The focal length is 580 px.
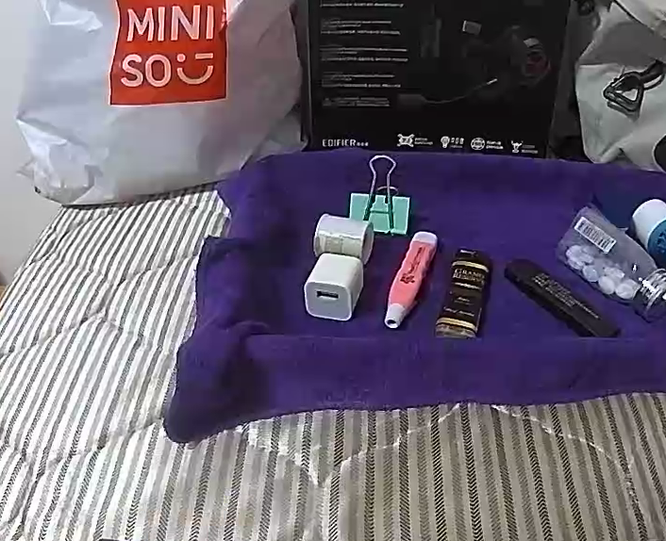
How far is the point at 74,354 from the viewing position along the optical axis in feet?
1.073

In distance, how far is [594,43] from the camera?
0.426 m

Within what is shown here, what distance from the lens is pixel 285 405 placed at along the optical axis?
0.281 metres

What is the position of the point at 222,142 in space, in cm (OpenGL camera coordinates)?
(-8.6, 10.1, -43.9)

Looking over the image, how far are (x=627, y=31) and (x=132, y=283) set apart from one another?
1.367ft

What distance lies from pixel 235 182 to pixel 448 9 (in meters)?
0.212

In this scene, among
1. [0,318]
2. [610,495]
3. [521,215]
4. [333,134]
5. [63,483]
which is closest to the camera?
[610,495]

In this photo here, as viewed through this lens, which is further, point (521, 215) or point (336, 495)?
point (521, 215)

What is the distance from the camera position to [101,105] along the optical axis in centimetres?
40.3

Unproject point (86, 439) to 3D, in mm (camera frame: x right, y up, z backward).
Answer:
(-131, -83, -275)

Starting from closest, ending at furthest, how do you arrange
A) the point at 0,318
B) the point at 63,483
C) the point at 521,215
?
1. the point at 63,483
2. the point at 0,318
3. the point at 521,215

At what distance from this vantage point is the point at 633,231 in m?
0.383

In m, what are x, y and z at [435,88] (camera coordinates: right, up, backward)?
(0.081, 0.154, -0.461)

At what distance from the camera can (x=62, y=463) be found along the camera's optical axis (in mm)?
264

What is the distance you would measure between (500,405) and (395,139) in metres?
0.282

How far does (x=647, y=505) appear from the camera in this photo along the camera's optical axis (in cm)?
22.4

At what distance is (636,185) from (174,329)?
1.170ft

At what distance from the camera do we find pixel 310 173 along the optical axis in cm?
42.9

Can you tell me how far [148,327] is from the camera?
0.342 meters

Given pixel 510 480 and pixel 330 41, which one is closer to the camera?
pixel 510 480

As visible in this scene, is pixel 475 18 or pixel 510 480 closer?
pixel 510 480

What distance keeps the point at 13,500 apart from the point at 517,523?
0.809 feet

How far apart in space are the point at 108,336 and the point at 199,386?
0.109 m
